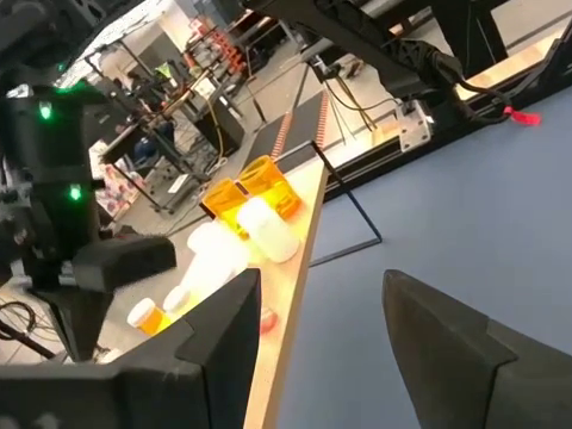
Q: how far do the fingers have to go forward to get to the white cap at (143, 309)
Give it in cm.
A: 19.5 cm ahead.
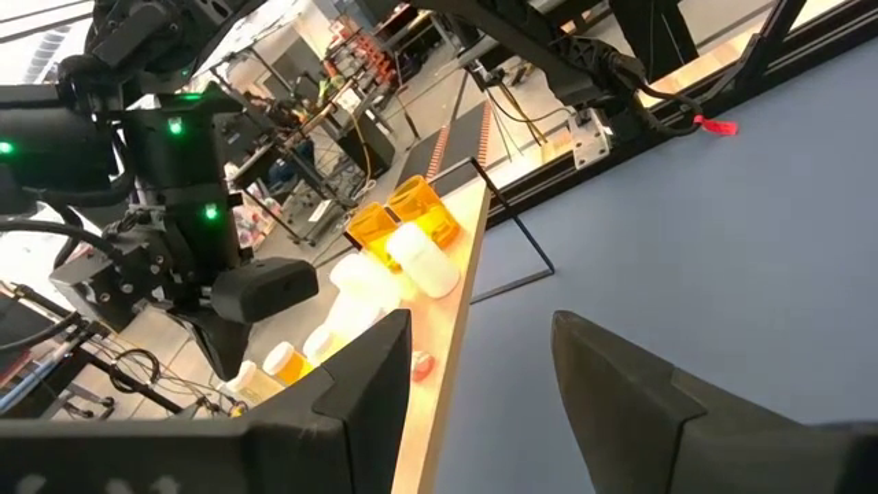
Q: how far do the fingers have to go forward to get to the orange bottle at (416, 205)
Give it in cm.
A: 31.3 cm ahead.
